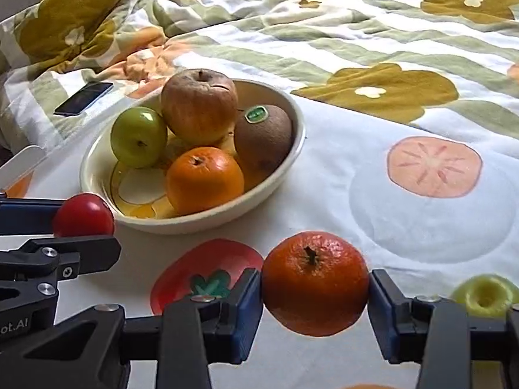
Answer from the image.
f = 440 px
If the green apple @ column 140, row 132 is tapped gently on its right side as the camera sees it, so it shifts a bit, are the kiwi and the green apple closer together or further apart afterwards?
further apart
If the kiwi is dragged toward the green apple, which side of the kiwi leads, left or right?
left
